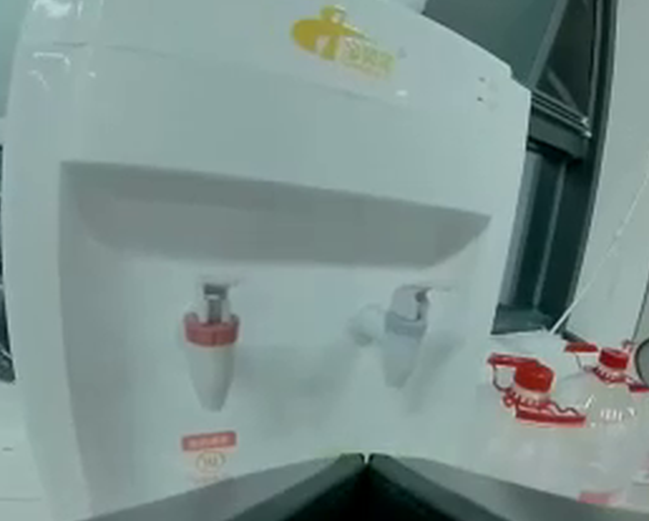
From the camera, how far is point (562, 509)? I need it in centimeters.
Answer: 6.7 cm.
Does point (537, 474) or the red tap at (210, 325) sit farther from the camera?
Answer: Farther: point (537, 474)
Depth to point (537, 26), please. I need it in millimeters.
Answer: 1104 mm, roughly.
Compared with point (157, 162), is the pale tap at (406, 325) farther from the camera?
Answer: Yes.
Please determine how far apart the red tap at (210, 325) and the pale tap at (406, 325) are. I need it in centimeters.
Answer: I'd say 10.4 cm.
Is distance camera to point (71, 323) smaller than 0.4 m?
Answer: Yes.
